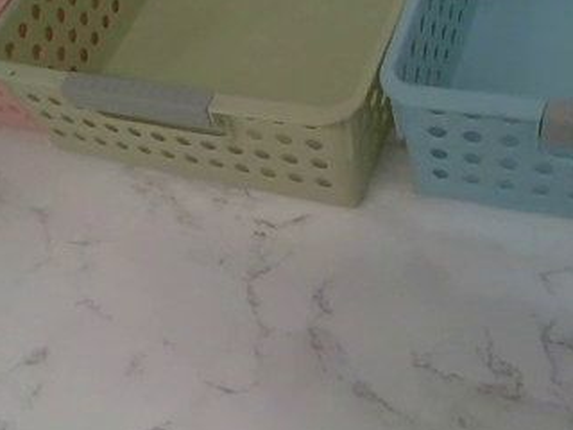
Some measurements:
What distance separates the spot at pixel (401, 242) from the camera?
34.9 cm
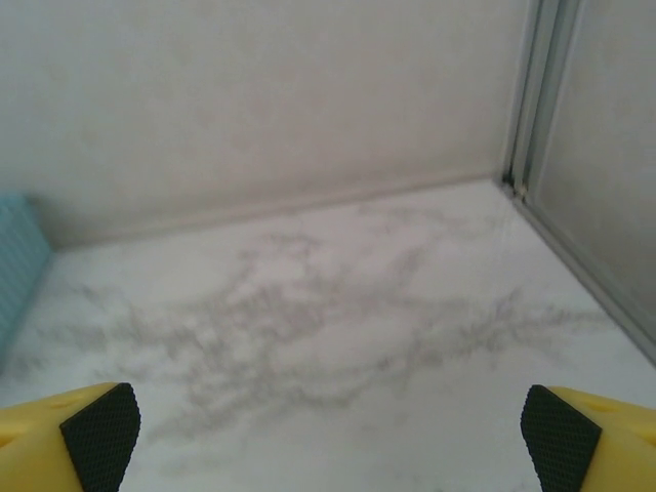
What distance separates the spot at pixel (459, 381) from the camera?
30.3 cm
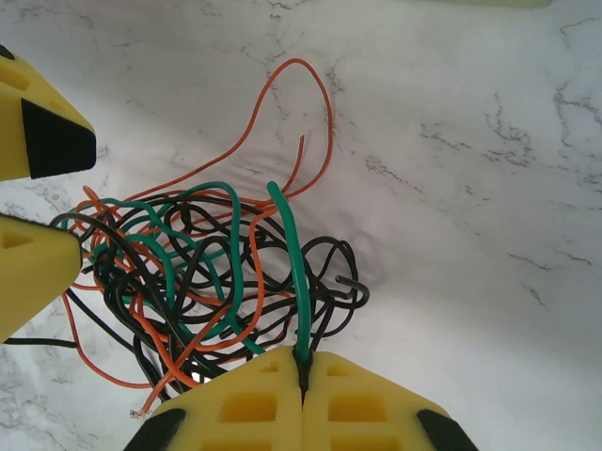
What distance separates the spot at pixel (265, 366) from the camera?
8.0 cm
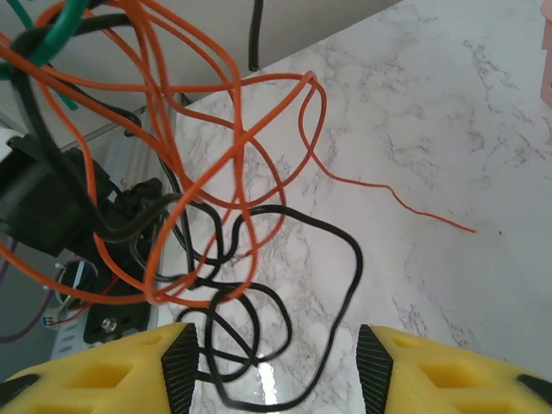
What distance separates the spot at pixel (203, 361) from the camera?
27.1 cm
